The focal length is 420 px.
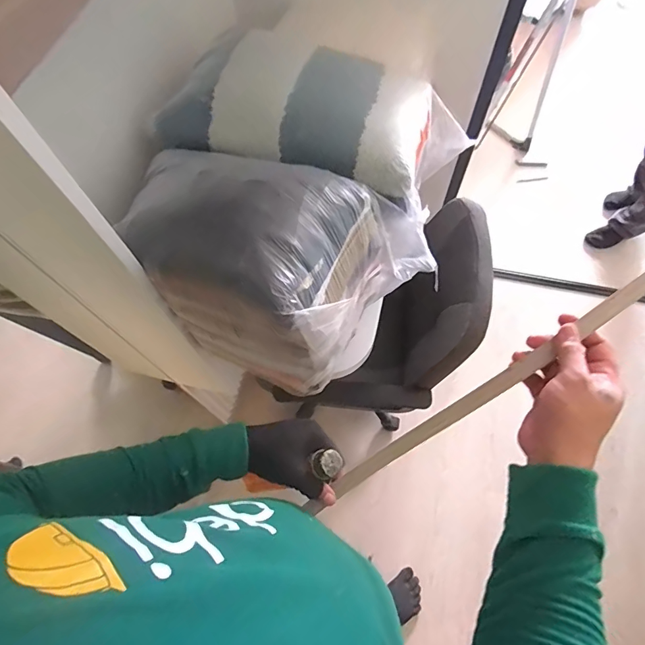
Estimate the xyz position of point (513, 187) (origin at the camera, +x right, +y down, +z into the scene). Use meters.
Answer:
(0.894, -0.632, 1.951)

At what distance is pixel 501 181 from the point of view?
1969mm

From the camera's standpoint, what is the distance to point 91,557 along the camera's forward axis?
0.24 metres

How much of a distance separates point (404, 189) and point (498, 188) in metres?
1.60

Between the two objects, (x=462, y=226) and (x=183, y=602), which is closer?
(x=183, y=602)

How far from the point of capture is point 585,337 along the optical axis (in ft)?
1.35

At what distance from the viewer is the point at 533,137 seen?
1909mm

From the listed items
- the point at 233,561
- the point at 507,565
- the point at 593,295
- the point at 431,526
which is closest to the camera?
the point at 233,561

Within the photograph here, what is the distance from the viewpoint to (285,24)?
86.1cm

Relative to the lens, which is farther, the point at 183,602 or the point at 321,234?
the point at 321,234

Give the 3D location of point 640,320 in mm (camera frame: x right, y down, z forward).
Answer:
(1252, -9, 1645)

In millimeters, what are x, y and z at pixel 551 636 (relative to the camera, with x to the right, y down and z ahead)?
(169, 232, 308)

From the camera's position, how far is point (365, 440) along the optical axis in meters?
1.51

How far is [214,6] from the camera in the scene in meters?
0.93

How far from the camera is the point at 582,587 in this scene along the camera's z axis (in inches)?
12.54

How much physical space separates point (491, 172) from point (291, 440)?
6.273 ft

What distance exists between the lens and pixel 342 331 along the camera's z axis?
0.59 m

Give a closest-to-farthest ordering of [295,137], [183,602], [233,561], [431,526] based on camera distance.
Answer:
[183,602] < [233,561] < [295,137] < [431,526]

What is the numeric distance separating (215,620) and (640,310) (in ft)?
6.37

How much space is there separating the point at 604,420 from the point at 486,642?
0.21 metres

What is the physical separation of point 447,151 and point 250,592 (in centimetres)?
81.3

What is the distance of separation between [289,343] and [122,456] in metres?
0.23

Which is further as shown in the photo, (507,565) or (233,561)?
(507,565)
